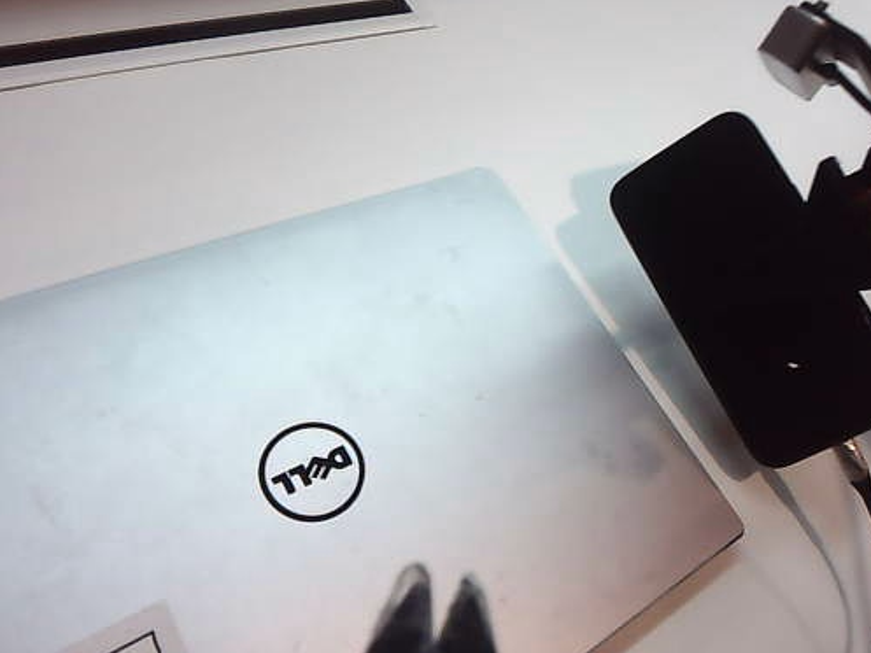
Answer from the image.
[INFO] the phone at <757, 293> separation from fingertips: 30.6 cm.
